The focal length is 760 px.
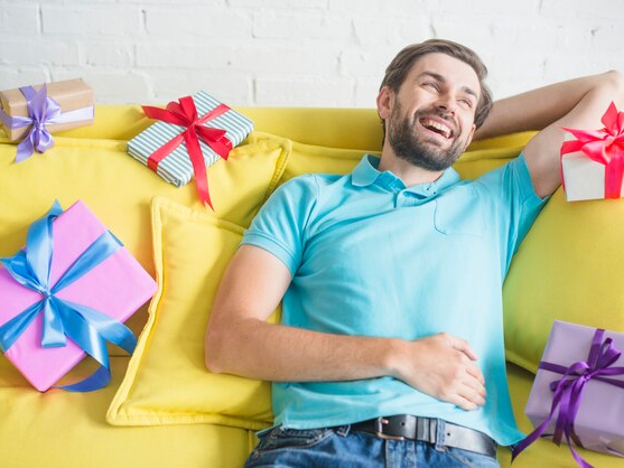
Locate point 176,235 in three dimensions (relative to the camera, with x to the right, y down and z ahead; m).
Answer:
(-0.29, 0.00, 1.62)

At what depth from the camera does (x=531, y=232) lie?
1.62 m

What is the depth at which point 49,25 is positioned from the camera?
2195mm

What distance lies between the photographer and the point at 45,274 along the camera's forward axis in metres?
1.55

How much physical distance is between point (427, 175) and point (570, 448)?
66 cm

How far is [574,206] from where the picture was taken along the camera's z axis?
5.05ft

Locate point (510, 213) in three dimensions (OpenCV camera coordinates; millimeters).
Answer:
(427, -45, 1633)

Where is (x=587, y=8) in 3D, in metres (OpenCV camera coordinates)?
(0.84, -0.69, 2.31)

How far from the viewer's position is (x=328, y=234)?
5.20ft

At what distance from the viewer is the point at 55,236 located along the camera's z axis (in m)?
1.58

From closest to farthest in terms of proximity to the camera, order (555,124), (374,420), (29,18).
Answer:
(374,420), (555,124), (29,18)

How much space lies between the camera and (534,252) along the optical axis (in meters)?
1.57

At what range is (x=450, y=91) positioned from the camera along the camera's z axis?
168 cm

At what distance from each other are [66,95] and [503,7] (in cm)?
132

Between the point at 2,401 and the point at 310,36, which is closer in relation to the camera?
the point at 2,401

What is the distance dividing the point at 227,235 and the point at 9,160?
0.52 m

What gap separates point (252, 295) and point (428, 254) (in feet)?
1.18

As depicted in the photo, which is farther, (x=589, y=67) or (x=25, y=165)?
(x=589, y=67)

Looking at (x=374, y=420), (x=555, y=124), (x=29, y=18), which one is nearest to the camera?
(x=374, y=420)

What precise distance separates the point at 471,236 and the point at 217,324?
0.54 meters

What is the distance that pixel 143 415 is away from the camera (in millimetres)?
1431

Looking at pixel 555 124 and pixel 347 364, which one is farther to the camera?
pixel 555 124

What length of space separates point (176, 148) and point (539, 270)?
0.84 m
